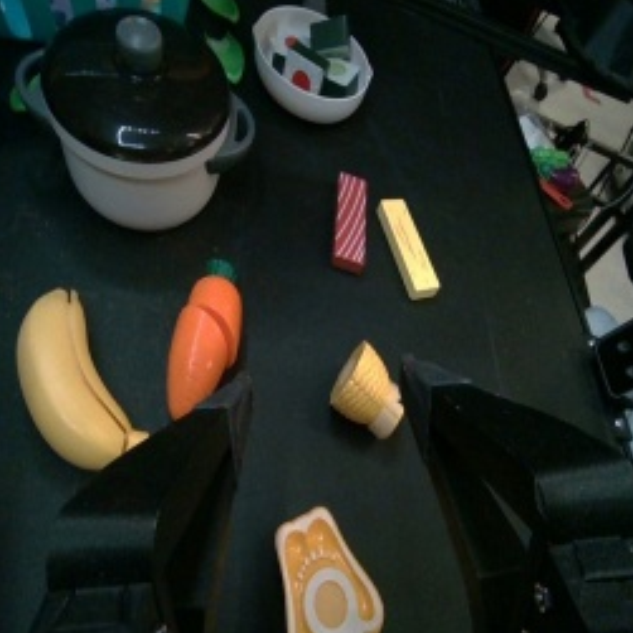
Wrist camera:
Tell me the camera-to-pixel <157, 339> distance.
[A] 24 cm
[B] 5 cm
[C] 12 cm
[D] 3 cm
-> [A]
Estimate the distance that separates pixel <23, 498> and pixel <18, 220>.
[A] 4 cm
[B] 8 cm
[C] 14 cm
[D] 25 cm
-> [C]
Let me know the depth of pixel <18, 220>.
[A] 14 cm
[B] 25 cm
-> [B]
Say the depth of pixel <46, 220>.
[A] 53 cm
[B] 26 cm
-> [B]
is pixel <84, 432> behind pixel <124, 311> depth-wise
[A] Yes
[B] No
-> [B]
